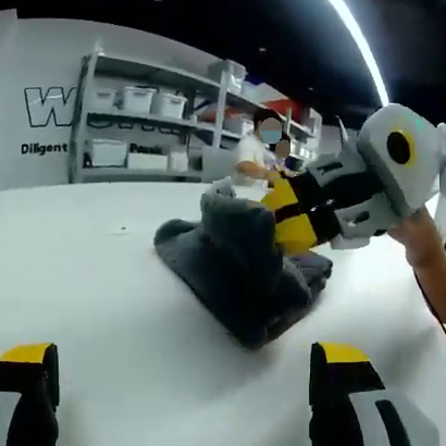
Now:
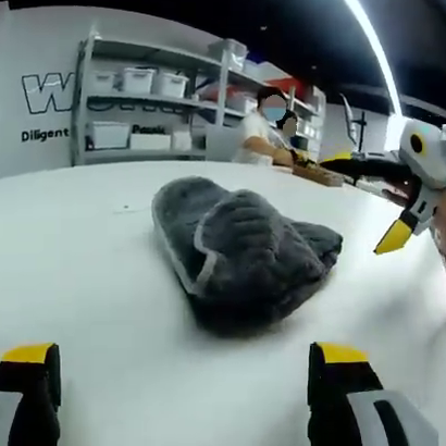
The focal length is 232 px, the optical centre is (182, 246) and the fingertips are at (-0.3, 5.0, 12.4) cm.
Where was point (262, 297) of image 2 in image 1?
[256, 315]
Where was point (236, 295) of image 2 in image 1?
[232, 310]
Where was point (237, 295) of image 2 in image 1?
[233, 310]
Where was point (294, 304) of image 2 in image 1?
[283, 326]
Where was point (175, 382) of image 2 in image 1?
[173, 391]
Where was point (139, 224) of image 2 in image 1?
[136, 242]
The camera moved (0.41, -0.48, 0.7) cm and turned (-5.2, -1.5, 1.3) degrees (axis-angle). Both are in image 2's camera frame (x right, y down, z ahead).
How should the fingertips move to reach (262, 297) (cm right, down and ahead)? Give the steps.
Same point in image 1: (256, 315)
Lens distortion: small
Corrected for the turn = (256, 315) rotated by (5.2, 1.5, -1.3) degrees = (262, 291)
Parallax in y = 291 − 297 = -6 px, too small to triangulate
Estimated depth ≈ 17.3 cm
Right of the camera ≈ 6.3 cm
Down from the camera ≈ 4.1 cm
From the fingertips = (right, down, depth) − fingertips = (6.3, 4.1, 17.3) − (-0.3, 5.0, 12.4) = (6.6, -0.9, 4.9) cm
Is that point where the fingertips would close? no
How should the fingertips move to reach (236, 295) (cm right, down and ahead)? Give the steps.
Same point in image 1: (232, 310)
Lens distortion: small
Corrected for the turn = (232, 310) rotated by (5.2, 1.5, -1.3) degrees = (238, 287)
Parallax in y = 287 − 295 = -8 px, too small to triangulate
Estimated depth ≈ 17.4 cm
Right of the camera ≈ 4.2 cm
Down from the camera ≈ 3.8 cm
From the fingertips = (right, down, depth) − fingertips = (4.2, 3.8, 17.4) − (-0.3, 5.0, 12.4) = (4.5, -1.2, 5.0) cm
Is that point where the fingertips would close? no
